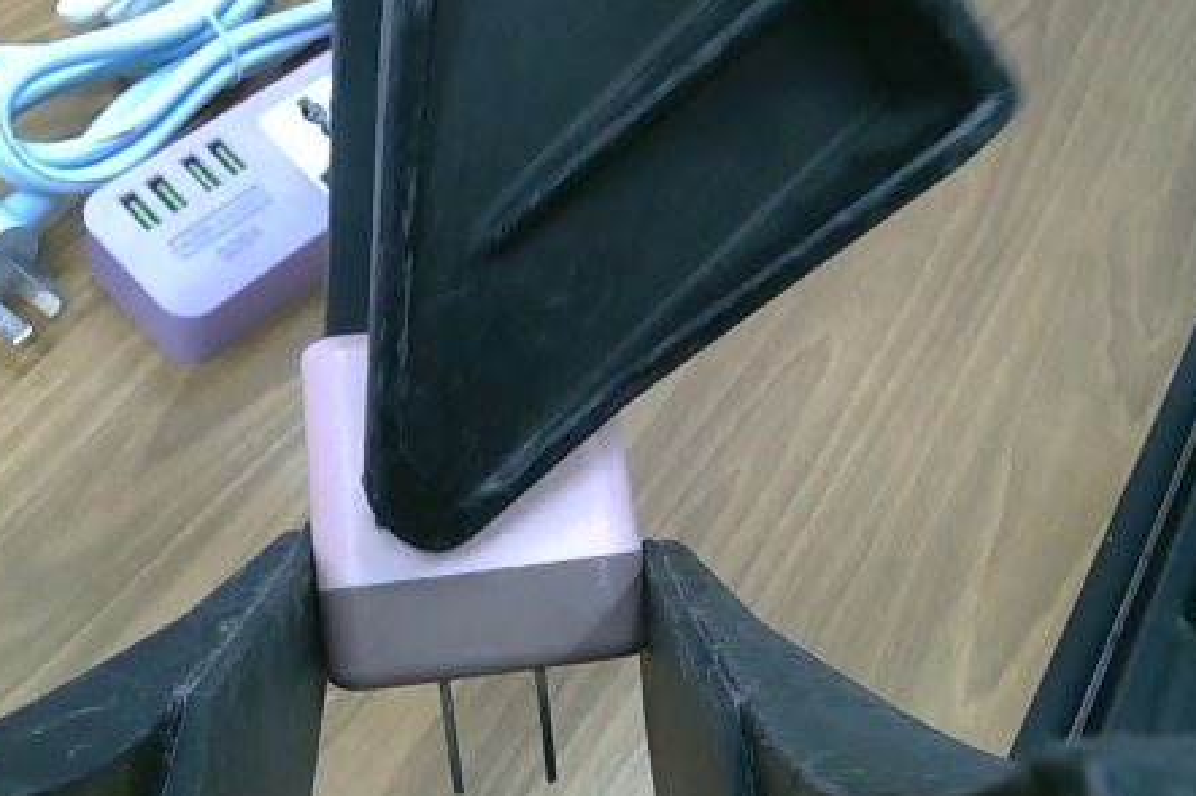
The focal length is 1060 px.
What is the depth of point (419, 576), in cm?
12.7
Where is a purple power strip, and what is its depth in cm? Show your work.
Pixel: (214, 238)
Endpoints: (193, 132), (300, 298)
Size in pixels = √((300 - 193)² + (298 - 132)²) = 197 px
Physical size ≈ 5.7 cm
Distance from the camera = focal length × physical size / size in pixels = 1060 × 5.7 / 197 = 30.7 cm
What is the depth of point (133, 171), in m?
0.303
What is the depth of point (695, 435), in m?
0.339
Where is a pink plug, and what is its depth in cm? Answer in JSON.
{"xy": [471, 589], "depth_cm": 12.8}
